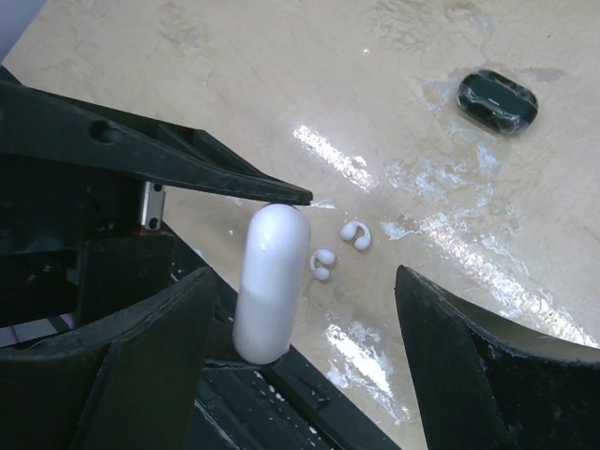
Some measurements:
**Question:** How far is pixel x=547, y=149 from me, looking through this camera? Round it.
**Answer:** ~0.31 metres

**Question:** For my depth test, please say which of pixel x=459, y=312 and pixel x=339, y=21 is the farther object.
**Answer:** pixel x=339, y=21

**Question:** Which is at a greater distance from the camera, pixel x=277, y=181 or pixel x=506, y=30?
**Answer:** pixel x=506, y=30

**Question:** How much distance separates the camera from pixel x=325, y=347? Round it.
**Answer:** ~0.33 metres

